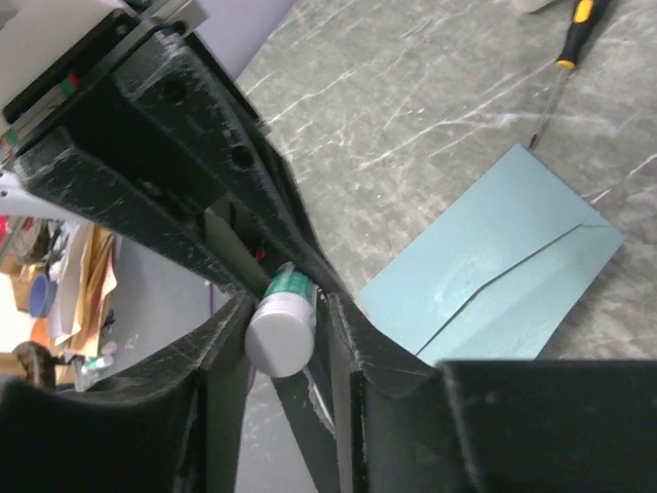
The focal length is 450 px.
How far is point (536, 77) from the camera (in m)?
0.411
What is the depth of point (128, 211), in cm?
14.8
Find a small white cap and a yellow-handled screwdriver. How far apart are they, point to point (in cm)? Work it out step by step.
Small white cap: pixel (279, 336), depth ≈ 12.5 cm
Yellow-handled screwdriver: pixel (567, 61), depth ≈ 38.4 cm
Offset across the image ≈ 29.7 cm
Depth offset = 38.4 − 12.5 = 25.9 cm
Total distance = √(offset across the image² + depth offset²) = √(29.7² + 25.9²) = 39.4 cm
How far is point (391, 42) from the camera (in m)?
0.529
